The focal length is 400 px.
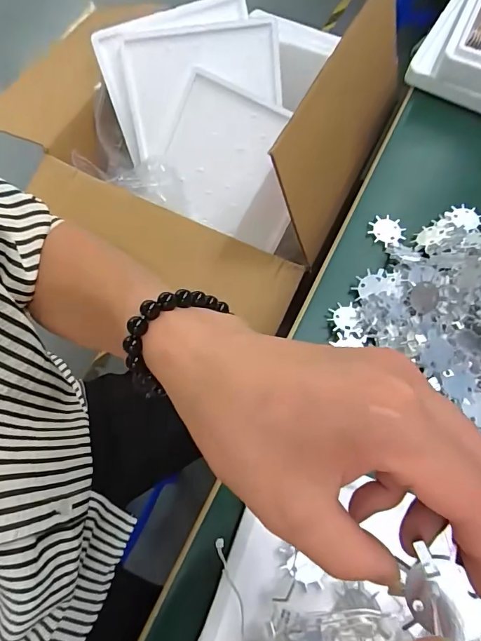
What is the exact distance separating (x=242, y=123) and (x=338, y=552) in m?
0.654

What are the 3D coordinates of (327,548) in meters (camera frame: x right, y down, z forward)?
(0.032, 0.084, 0.149)

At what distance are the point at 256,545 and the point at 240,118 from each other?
2.012 feet

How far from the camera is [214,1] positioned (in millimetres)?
648

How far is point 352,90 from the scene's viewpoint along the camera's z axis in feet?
1.933

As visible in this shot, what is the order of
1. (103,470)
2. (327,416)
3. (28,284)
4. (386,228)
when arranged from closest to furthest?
1. (327,416)
2. (28,284)
3. (386,228)
4. (103,470)

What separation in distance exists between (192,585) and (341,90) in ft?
2.082

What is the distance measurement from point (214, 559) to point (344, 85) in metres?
0.614

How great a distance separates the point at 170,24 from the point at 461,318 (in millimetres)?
626

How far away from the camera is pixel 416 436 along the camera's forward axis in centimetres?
13.0

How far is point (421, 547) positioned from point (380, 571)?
0.020m

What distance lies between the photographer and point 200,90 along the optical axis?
2.198 ft

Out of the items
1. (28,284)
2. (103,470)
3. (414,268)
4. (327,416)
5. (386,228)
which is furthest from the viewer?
(103,470)

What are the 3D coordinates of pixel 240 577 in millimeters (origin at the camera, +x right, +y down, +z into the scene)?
(0, 190, 298)

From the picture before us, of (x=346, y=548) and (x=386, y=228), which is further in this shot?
(x=386, y=228)

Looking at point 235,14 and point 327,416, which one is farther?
point 235,14

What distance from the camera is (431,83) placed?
20.43 inches

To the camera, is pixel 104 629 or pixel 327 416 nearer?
pixel 327 416

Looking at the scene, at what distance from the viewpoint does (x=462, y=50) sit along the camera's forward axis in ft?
1.592

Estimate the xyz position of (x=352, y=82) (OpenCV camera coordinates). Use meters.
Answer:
(0.160, -0.341, 0.578)

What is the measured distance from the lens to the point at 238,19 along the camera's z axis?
63.1cm

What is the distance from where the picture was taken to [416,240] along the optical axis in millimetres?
429

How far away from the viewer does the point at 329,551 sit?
149 mm
